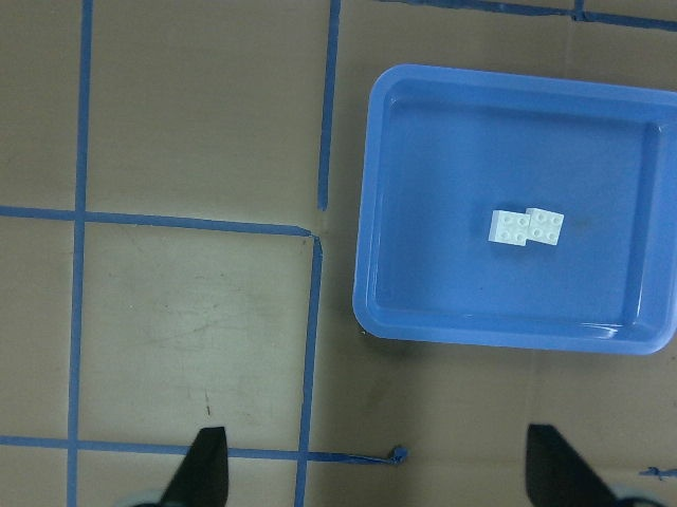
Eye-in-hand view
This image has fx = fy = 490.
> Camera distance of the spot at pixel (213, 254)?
Roughly 0.503 meters.
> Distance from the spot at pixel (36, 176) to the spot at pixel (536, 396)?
Roughly 0.567 meters.
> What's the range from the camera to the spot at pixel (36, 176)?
Roughly 0.489 meters.
